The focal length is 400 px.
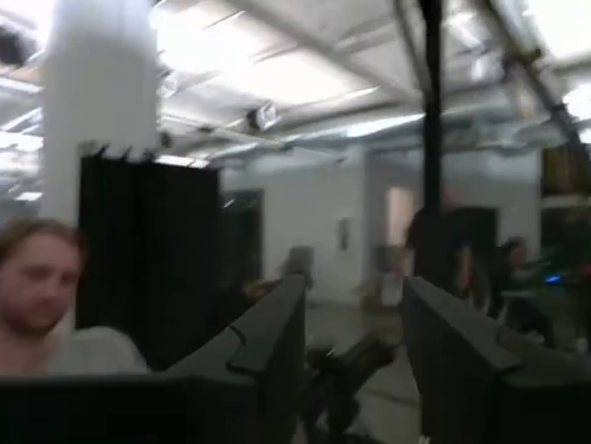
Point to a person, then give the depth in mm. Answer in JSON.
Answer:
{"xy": [16, 310], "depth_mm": 692}

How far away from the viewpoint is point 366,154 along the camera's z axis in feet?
14.554

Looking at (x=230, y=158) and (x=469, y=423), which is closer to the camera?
(x=469, y=423)

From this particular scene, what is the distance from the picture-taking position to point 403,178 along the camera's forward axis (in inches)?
173.47

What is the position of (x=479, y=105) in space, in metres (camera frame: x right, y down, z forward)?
(1.893, -1.194, 3.942)

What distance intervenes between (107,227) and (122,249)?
10.9cm

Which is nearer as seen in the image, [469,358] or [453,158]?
[469,358]

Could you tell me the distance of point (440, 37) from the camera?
810mm

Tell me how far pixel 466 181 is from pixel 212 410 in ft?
14.089

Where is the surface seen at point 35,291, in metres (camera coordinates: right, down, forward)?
(-0.441, 0.119, 0.703)

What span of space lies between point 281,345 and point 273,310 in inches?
0.52

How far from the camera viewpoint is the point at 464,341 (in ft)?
0.227

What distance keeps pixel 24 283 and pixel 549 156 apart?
4.299 m

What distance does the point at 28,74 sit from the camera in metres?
2.801

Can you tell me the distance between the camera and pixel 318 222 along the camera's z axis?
442.6 cm

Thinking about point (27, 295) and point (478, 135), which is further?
point (478, 135)

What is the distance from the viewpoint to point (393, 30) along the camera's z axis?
2.971 metres

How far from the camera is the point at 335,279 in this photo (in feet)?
14.278
